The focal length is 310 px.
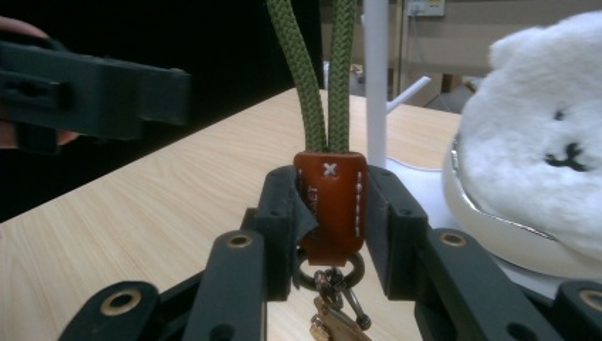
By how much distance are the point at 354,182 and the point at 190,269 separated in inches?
9.41

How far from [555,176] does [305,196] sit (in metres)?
0.16

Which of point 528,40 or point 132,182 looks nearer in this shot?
point 528,40

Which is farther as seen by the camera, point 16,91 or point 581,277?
point 581,277

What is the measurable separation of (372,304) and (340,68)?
0.646 feet

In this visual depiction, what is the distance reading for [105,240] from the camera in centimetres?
32.0

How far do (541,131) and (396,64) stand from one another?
62.42 inches

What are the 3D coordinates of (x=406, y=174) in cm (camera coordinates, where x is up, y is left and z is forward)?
(-0.4, -11.4, 32.9)

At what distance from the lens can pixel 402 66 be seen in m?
1.63

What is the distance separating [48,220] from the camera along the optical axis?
0.36 metres

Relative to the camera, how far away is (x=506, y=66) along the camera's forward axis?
0.20m

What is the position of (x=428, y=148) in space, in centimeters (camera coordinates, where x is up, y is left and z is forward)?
(2.8, -16.3, 39.3)

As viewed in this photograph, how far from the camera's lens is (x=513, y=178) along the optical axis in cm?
18.9

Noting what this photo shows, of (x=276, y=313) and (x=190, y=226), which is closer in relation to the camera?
(x=276, y=313)

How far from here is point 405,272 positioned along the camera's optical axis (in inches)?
2.91

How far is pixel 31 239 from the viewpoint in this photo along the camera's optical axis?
336 millimetres

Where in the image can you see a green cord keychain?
(341, 78)

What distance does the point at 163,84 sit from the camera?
139mm
